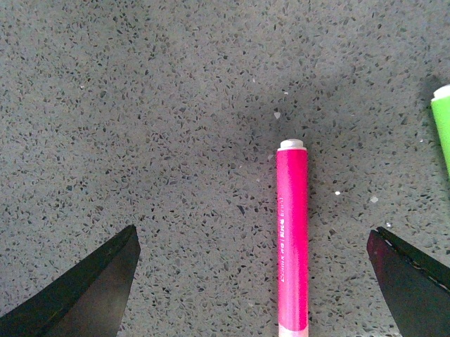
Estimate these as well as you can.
- How far forward, along the gripper's axis, is the pink pen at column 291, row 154 from the tips of the jaws? Use a full sentence.
- Along the tool axis, the pink pen sits beyond the tool tip by 0.050 m.
- Where is the pink pen left-right relative to the gripper fingers, and how far? Use a full sentence.
- To be in line with the pink pen, the fingertips should slide 0.025 m right.
- Compute the up-down displacement of the pink pen from the gripper's pointing axis in the gripper frame. Use a full sentence.
- In the gripper's frame, the pink pen sits relative to its pointing line, up or down, at 0.008 m up.
